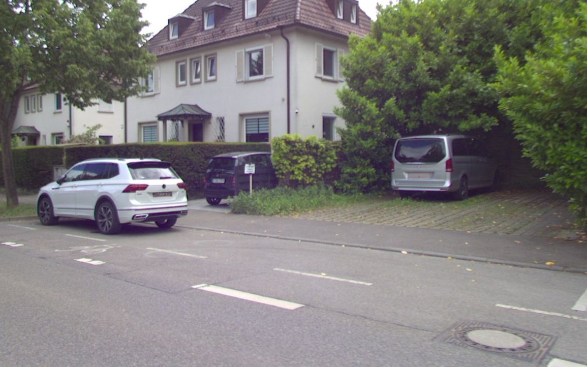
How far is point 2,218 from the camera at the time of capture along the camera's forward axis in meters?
13.4

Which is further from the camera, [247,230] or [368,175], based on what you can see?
[368,175]

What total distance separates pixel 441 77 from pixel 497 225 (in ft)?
23.0

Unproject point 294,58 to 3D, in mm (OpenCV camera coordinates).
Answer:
(3, -4963, 20613)

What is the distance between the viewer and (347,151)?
52.8 ft

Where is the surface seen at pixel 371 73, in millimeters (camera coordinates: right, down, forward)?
(2462, -3438, 16485)

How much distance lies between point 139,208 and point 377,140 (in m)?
8.44

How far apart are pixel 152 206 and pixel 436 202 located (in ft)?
27.7

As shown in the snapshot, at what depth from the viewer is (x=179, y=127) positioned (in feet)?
83.2

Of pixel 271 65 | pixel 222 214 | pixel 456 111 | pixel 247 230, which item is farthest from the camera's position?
pixel 271 65

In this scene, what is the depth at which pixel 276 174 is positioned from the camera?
14.5 meters

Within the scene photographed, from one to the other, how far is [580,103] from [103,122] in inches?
1232

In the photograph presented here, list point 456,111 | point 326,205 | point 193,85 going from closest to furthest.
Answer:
point 326,205 → point 456,111 → point 193,85

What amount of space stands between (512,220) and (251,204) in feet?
19.4

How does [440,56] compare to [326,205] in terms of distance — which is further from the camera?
[440,56]

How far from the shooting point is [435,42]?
16.8m

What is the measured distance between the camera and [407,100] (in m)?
16.8

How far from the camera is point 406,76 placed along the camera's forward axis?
1643cm

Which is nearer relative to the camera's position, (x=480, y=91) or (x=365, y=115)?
(x=480, y=91)

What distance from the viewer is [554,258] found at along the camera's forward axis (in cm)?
813

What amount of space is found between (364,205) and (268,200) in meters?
3.09

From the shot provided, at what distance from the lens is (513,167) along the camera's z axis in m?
18.8

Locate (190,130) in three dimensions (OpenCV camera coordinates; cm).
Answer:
(-519, -257, 2497)
